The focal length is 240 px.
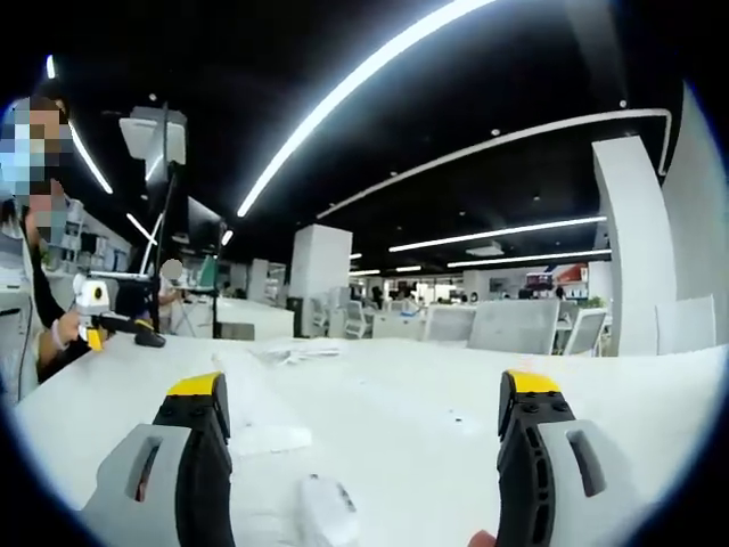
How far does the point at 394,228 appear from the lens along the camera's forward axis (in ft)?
16.68

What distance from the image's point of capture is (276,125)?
228.3cm

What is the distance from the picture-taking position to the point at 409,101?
72.77 inches

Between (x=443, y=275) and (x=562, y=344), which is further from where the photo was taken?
(x=443, y=275)

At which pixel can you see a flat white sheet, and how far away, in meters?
[270,439], 0.185 meters

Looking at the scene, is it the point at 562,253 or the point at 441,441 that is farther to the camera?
the point at 562,253

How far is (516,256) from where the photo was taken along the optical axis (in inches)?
170.56

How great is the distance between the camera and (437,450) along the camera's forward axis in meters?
0.21

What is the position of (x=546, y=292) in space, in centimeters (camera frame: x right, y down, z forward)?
(349.5, 37.2, 363.4)

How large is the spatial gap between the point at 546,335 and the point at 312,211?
4542 millimetres

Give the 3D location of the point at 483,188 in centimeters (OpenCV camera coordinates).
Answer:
(174.7, -122.5, 304.7)

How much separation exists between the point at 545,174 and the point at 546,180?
0.487 feet

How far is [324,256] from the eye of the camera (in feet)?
16.85

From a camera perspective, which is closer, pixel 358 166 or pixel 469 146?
pixel 469 146

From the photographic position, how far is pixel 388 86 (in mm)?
1688

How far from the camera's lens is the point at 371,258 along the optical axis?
17.888ft

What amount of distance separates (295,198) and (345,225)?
138.0 cm

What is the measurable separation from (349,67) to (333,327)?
3.68 m
